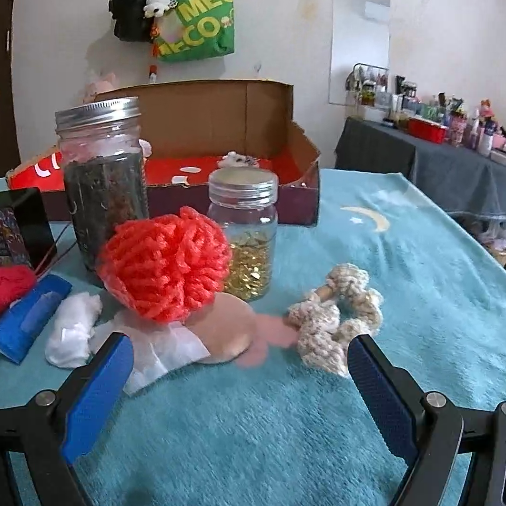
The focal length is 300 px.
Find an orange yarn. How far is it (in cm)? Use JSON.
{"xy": [165, 268], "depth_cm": 13.4}
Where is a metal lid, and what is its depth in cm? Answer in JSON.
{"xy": [110, 110], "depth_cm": 14.2}
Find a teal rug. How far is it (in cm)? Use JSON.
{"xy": [258, 463], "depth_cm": 10.1}
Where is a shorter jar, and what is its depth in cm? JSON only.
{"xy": [242, 194], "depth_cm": 15.6}
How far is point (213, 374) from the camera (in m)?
0.142
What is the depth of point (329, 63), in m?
1.090
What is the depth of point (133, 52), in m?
1.090
